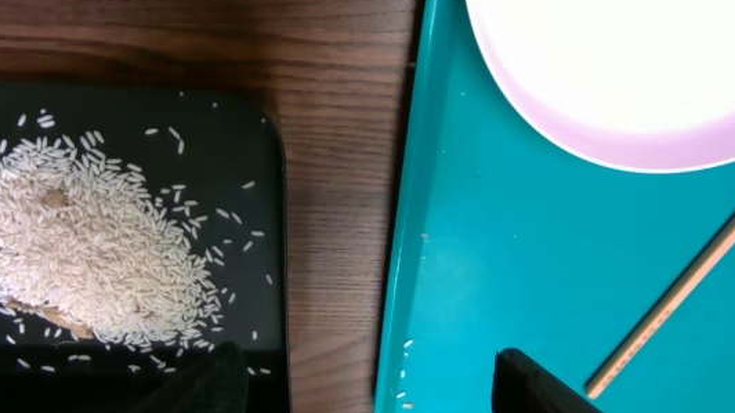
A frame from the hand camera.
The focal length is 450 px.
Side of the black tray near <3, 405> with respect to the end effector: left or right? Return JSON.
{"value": "left"}
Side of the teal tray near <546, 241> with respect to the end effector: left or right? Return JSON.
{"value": "right"}
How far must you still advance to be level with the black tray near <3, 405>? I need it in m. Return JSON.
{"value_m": 0.098}
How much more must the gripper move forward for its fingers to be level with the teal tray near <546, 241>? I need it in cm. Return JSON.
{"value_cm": 12.8}
